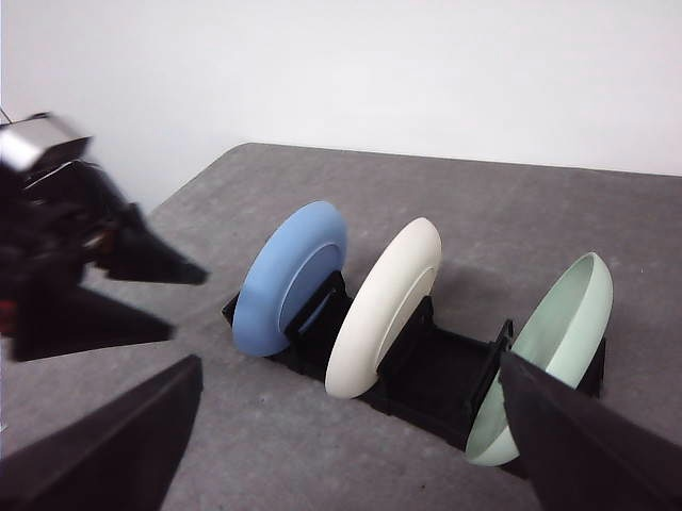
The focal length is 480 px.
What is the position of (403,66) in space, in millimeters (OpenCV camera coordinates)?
(86, -304, 784)

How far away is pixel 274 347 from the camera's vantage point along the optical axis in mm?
548

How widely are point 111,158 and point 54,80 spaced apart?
0.274 m

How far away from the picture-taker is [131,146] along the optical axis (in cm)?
147.0

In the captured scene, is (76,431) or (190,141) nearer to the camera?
(76,431)

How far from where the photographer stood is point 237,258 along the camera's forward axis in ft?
2.634

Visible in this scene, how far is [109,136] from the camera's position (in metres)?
1.511

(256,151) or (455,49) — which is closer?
(455,49)

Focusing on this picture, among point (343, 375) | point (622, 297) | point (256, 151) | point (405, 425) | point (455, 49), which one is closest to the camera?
point (343, 375)

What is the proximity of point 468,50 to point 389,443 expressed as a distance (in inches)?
21.77

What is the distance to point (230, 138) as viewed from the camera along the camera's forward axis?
1169 mm

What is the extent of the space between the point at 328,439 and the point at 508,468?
18.1 cm

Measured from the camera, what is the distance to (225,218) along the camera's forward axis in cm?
90.8

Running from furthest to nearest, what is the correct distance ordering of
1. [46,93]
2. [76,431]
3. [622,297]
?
[46,93] > [622,297] > [76,431]

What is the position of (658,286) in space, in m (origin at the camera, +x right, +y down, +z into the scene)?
(0.343, 0.037, 0.540)

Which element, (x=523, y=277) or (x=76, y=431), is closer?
(x=76, y=431)

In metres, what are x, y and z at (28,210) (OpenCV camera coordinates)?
(-0.189, -0.026, 0.284)

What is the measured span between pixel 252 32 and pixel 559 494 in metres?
0.958

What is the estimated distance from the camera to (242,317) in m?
0.482

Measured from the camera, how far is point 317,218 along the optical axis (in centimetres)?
51.2

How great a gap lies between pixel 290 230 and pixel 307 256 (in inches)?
1.42

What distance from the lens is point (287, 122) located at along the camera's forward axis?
1.023 m
